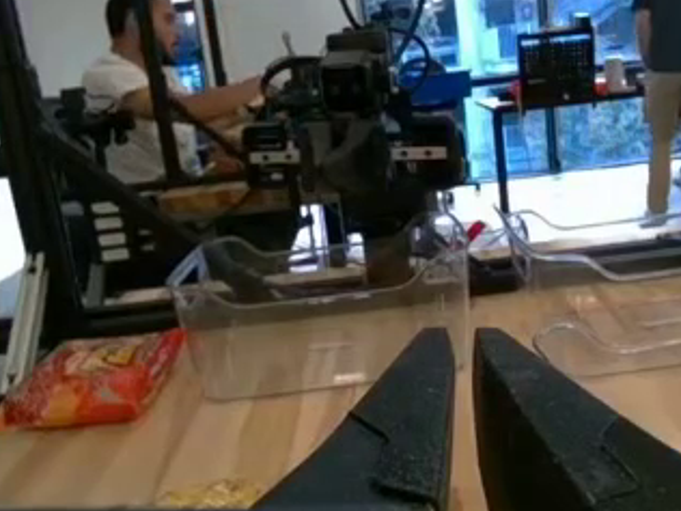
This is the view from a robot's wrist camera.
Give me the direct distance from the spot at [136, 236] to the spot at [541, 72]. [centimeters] 372.7 cm
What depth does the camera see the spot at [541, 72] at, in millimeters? 4100 mm
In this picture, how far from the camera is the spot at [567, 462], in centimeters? 6.5 cm
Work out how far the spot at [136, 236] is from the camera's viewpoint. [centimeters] 82.6 cm
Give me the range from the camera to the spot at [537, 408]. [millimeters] 78 mm
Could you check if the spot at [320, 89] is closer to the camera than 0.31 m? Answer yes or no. no
